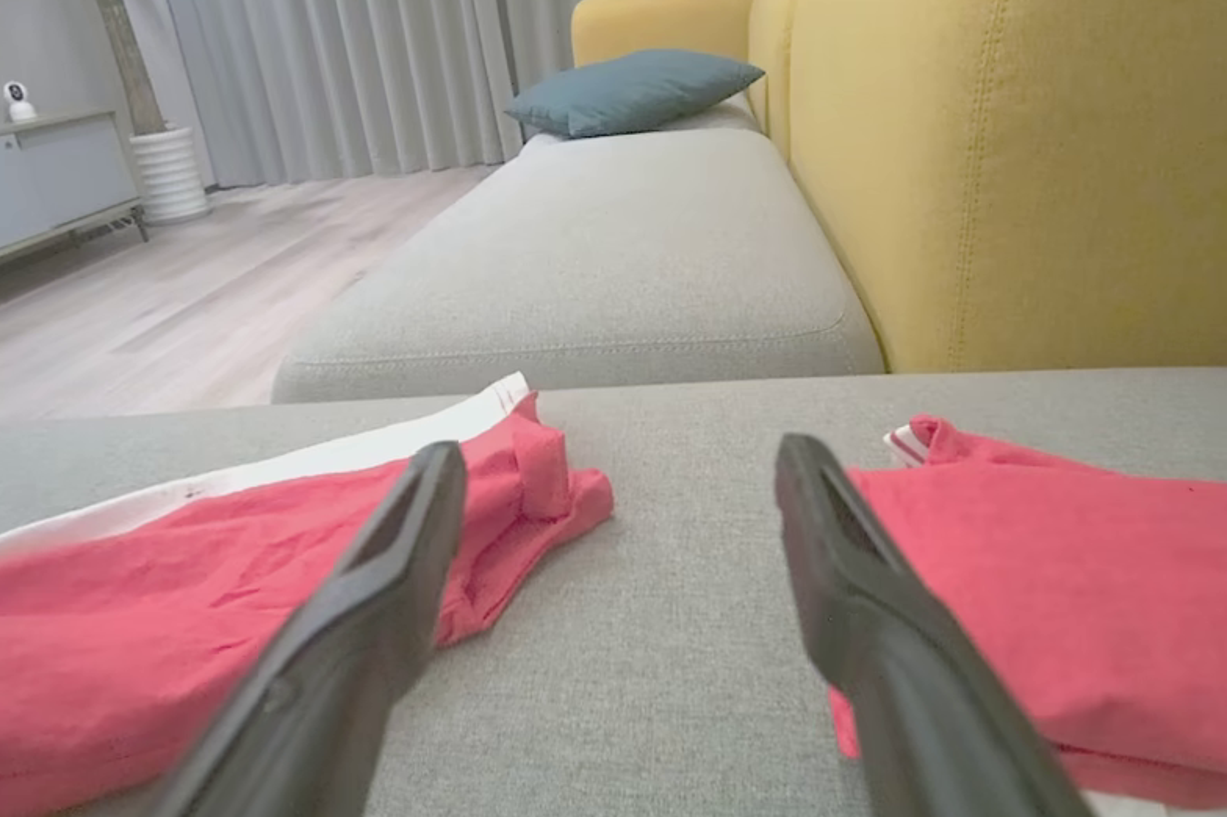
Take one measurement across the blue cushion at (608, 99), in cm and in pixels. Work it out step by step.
Actual span ≈ 53.2 cm
Edges: (522, 123), (744, 62)
Apparent span = √((744 − 522)² + (123 − 62)²) = 230 px
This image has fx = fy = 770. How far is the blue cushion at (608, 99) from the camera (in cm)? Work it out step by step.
Depth = focal length × actual span ÷ apparent span = 770 × 53.2 ÷ 230 = 178.1 cm
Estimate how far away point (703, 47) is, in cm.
268.7
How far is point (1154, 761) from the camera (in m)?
0.185
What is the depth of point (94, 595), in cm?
27.7
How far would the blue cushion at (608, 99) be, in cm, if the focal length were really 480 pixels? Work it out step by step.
Depth = focal length × actual span ÷ apparent span = 480 × 53.2 ÷ 230 = 111.0 cm
